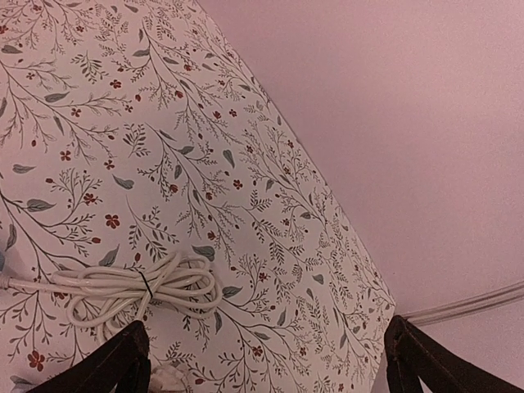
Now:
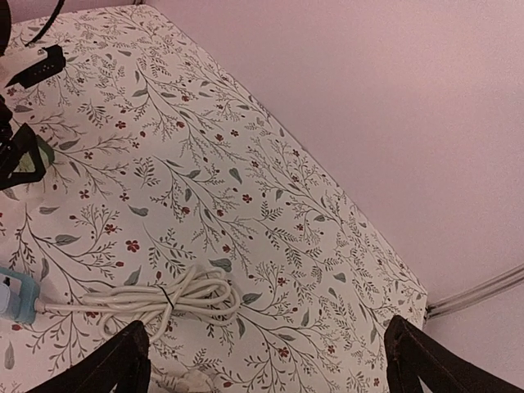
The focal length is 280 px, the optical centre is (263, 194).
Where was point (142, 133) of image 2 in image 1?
[138, 97]
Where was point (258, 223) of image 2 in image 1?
[246, 213]
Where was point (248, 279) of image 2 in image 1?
[230, 271]
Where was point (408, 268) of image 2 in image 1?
[381, 277]
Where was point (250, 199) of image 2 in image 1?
[241, 185]
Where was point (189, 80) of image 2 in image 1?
[194, 49]
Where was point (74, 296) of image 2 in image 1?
[43, 272]
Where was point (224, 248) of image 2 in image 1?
[209, 235]
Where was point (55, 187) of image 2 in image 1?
[34, 143]
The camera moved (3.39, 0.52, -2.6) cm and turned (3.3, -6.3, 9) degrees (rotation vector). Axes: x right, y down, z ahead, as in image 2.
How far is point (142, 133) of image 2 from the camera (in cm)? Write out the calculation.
Same point in image 1: (138, 97)
Lens distortion: too large to triangulate
Depth ≈ 40.4 cm
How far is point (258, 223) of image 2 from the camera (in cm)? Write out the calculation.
Same point in image 1: (246, 213)
Lens distortion: small
With the camera's turn undone = (246, 213) rotated by (-3.3, 6.3, -9) degrees = (281, 229)
Shift in x = 281 − 258 = 23 px
Pixels from centre = 281 − 263 = 18 px
Depth = (focal length × move right − pixels from centre × move ahead) / shift = (280 × 3.39 − 18 × (-2.6)) / 23 = (949.2 − (-46.8)) / 23 = 996 / 23 = 43.3 cm
